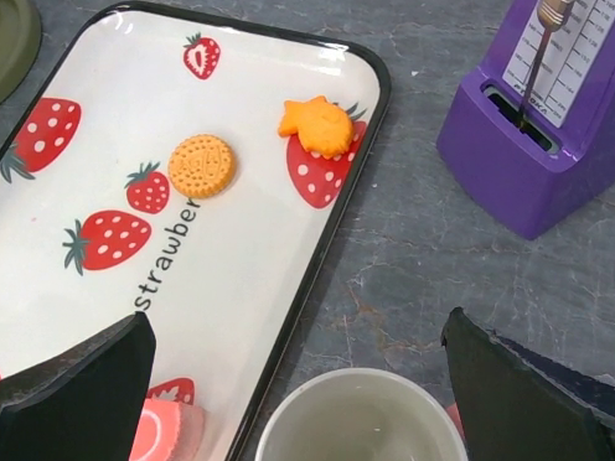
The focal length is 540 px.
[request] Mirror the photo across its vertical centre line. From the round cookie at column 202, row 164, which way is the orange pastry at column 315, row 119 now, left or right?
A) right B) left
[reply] B)
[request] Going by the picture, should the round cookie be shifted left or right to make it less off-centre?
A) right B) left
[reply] A)
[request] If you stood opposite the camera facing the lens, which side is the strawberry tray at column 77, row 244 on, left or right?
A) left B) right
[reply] B)
